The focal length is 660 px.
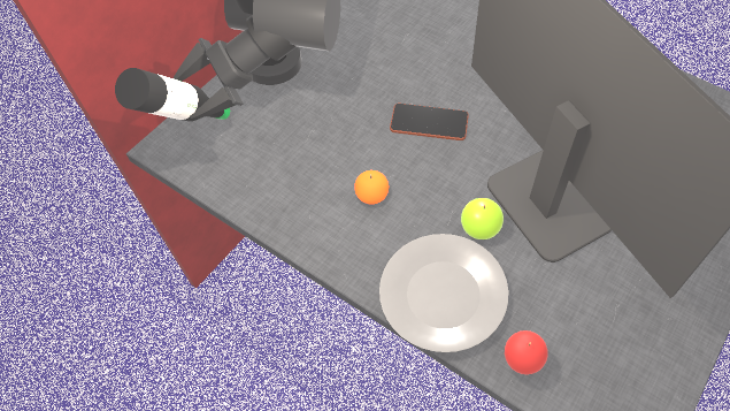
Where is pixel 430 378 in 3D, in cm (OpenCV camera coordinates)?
(17.6, 46.3, 176.5)

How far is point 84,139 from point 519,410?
5.755ft

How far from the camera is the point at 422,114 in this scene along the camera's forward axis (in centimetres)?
139.4

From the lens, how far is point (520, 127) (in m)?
1.37

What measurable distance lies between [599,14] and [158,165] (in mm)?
893

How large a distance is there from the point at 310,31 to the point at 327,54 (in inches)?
20.93

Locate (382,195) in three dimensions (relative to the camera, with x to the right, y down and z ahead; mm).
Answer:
(34, -19, 1253)

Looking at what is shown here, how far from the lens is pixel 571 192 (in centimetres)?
126.9

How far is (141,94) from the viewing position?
984mm

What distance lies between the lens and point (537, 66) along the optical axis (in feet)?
3.57

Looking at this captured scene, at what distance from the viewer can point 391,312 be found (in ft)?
3.77

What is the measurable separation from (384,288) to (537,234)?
0.31m

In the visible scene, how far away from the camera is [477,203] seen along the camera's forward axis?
1197 mm

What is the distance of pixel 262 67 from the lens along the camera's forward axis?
1448mm

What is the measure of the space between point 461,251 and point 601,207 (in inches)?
10.41

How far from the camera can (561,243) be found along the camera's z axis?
1211mm

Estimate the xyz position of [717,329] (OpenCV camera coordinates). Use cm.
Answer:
(62.0, 21.9, 111.4)
